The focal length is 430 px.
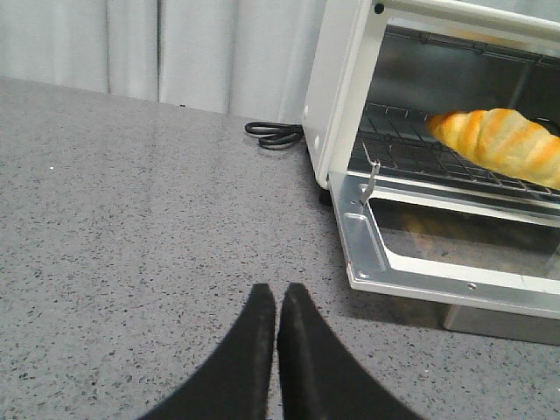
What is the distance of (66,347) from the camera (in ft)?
0.76

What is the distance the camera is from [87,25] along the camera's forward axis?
607mm

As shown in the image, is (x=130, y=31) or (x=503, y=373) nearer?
(x=503, y=373)

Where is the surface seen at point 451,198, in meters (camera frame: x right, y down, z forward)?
(0.160, 0.007, 0.405)

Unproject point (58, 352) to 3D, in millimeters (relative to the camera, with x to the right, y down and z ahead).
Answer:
(-117, 85, 227)

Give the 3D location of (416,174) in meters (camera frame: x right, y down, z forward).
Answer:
(0.139, -0.016, 0.438)

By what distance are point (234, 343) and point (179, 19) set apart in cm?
60.4

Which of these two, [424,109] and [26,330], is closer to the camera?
[26,330]

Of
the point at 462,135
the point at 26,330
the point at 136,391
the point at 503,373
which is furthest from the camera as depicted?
the point at 462,135

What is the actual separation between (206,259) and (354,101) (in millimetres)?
184

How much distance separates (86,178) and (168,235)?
12.1cm

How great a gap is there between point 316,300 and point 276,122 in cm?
42.5

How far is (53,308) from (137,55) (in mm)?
461

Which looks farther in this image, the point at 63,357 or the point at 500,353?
the point at 500,353

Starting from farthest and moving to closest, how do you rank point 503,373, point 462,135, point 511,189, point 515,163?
1. point 511,189
2. point 462,135
3. point 515,163
4. point 503,373

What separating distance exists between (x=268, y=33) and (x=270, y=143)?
176 mm

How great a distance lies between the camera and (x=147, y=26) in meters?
0.61

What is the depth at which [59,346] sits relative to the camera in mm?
231

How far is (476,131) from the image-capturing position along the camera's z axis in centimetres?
38.4

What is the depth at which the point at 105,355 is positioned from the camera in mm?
231

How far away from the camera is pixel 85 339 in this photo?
23.7 centimetres

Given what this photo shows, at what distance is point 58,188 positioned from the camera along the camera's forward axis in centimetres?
37.7

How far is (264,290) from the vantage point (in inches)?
4.24
